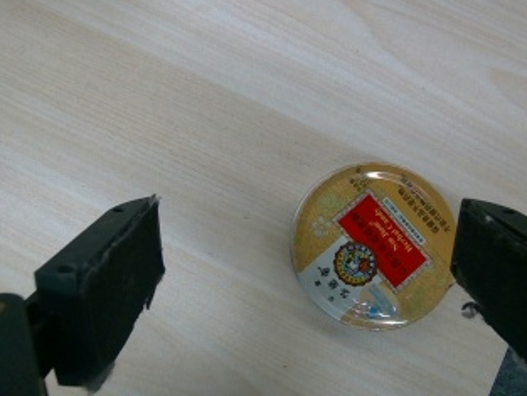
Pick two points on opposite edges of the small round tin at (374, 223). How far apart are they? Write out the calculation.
Real span ≈ 6.8 cm
Edges: (368, 327), (378, 164)
Span in pixels = sqrt((378 - 368)^2 + (327 - 164)^2) = 163 px
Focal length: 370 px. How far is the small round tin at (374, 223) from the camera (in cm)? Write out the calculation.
Depth = focal length * real span / span in pixels = 370 * 6.8 / 163 = 15.4 cm
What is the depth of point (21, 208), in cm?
17.6
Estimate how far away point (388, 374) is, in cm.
17.0
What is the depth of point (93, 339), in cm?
6.5
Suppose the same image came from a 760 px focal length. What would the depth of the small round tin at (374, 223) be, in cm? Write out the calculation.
Depth = focal length * real span / span in pixels = 760 * 6.8 / 163 = 31.7 cm
